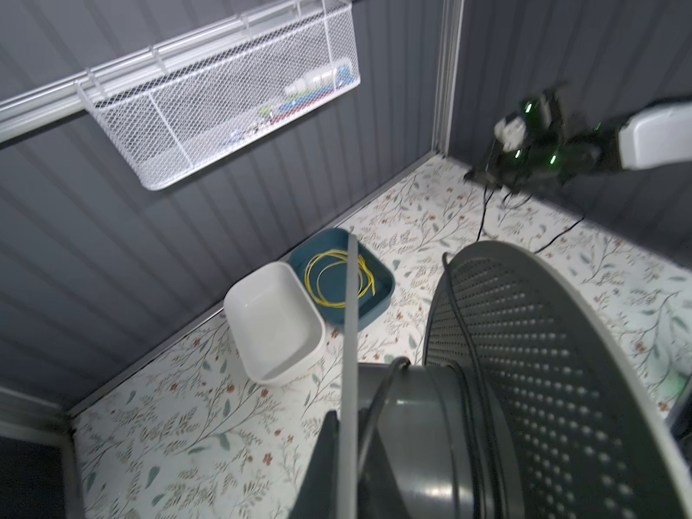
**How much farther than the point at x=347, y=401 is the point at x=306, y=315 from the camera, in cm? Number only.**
57.2

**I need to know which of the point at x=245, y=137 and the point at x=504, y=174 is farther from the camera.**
point at x=504, y=174

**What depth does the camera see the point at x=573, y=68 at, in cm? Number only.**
60.0

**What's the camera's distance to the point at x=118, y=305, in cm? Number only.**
58.9

